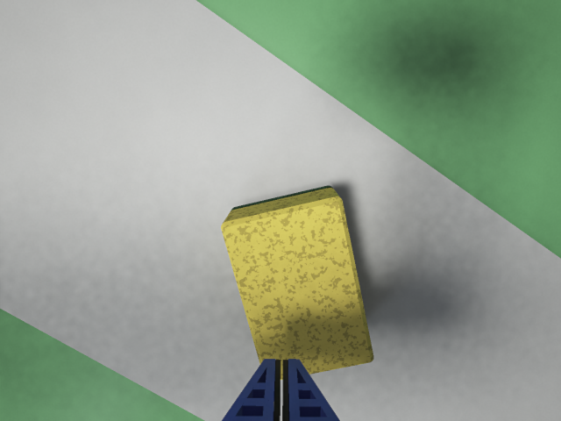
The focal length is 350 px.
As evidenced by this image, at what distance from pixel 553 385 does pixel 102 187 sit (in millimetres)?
287

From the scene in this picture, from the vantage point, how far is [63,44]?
0.567 ft

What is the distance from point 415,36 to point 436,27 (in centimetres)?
1.0

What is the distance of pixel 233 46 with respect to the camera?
17.2 cm

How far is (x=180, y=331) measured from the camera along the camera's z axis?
0.684ft

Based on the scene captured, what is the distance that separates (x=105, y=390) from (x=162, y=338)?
55 mm

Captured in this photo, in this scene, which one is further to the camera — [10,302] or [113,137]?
[10,302]

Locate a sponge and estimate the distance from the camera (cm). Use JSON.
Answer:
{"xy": [299, 280], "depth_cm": 16.4}

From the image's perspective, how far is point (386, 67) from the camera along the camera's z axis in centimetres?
17.4

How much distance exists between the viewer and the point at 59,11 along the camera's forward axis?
0.556 ft

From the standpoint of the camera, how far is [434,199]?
18.8 centimetres

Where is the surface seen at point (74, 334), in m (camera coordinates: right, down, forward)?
(-0.122, 0.074, 0.210)

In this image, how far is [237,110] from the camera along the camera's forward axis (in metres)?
0.179

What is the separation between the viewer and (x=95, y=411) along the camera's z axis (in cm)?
22.4

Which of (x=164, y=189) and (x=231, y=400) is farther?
(x=231, y=400)

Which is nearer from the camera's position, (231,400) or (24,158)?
(24,158)

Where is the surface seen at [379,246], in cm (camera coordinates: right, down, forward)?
(5.4, 2.0, 19.5)

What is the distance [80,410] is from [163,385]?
0.192 ft
